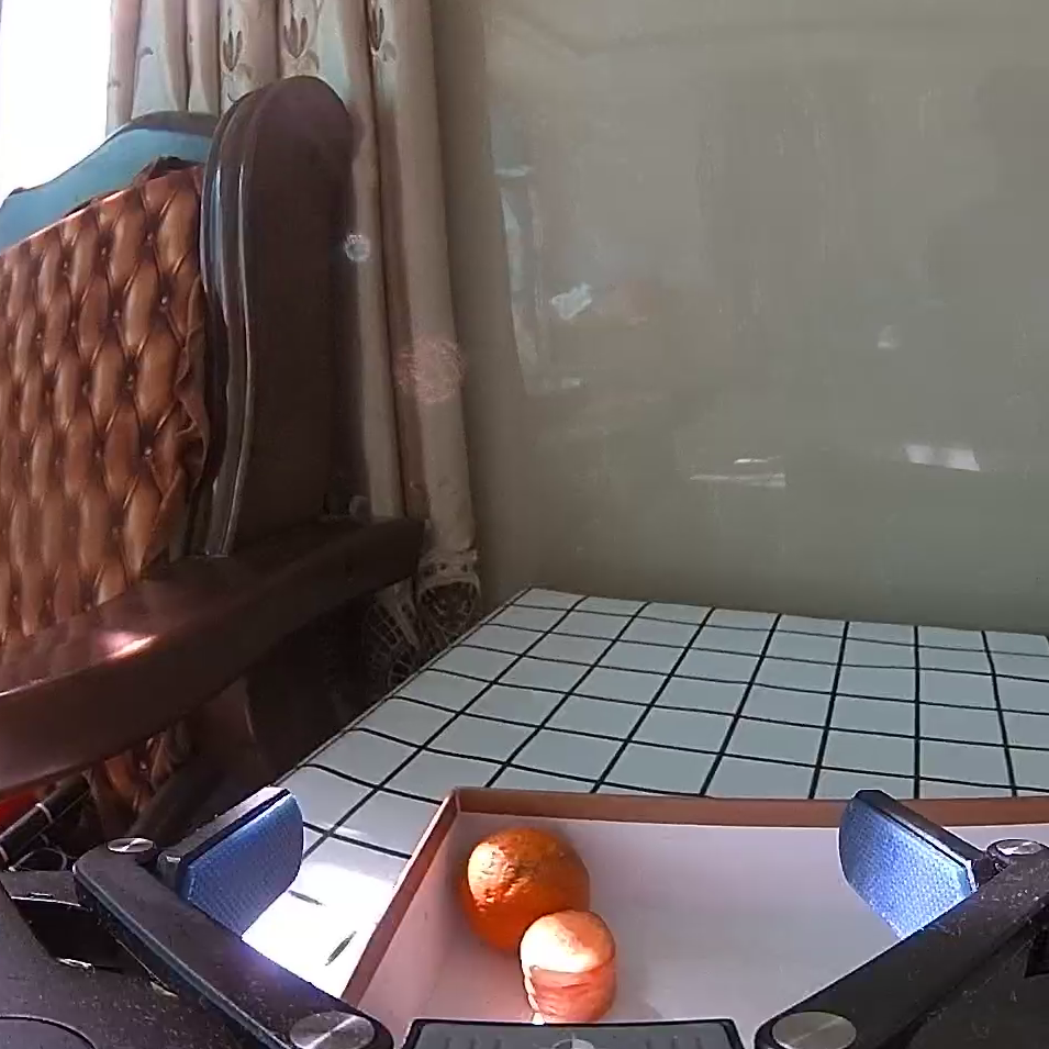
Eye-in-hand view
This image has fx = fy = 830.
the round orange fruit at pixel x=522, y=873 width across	1.6 inches
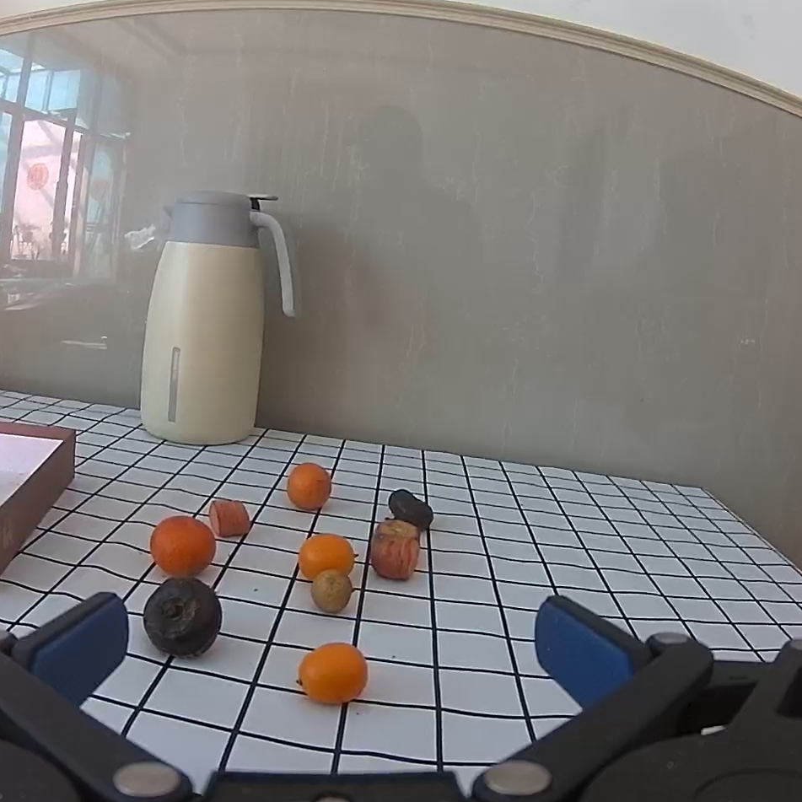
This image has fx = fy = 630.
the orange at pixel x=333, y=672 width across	1.3 inches
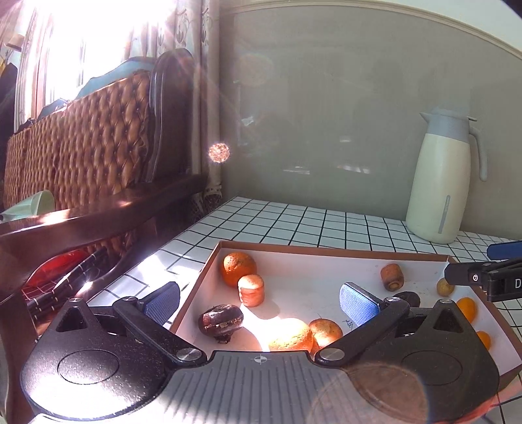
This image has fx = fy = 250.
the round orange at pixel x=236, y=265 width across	1.6 inches
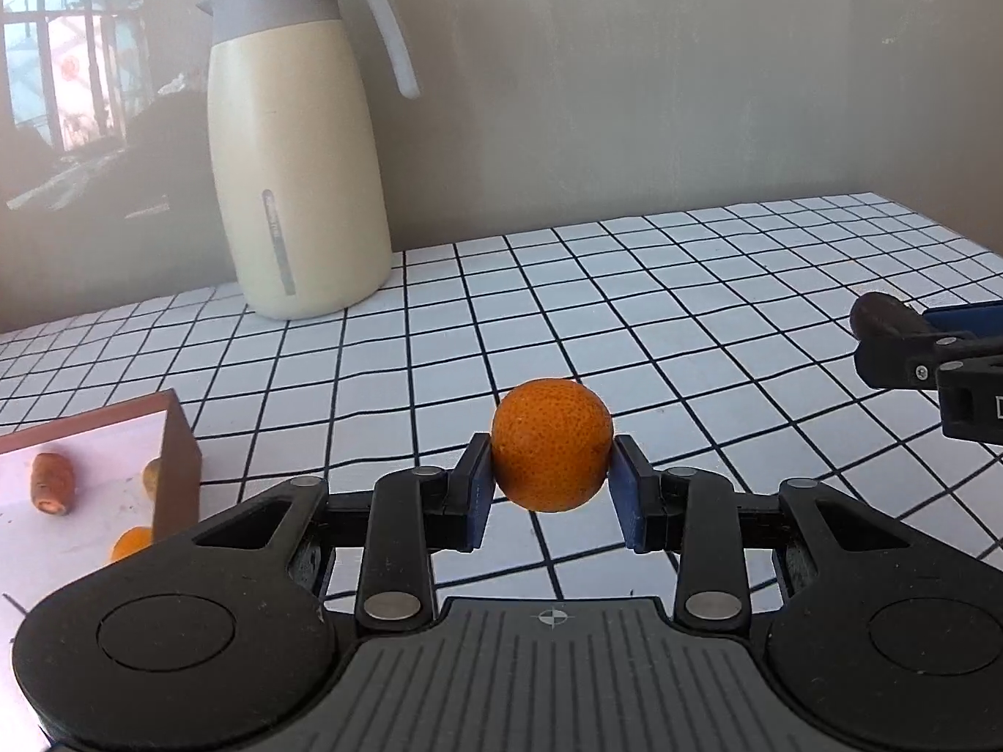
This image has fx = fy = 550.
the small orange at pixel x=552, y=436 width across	1.2 inches
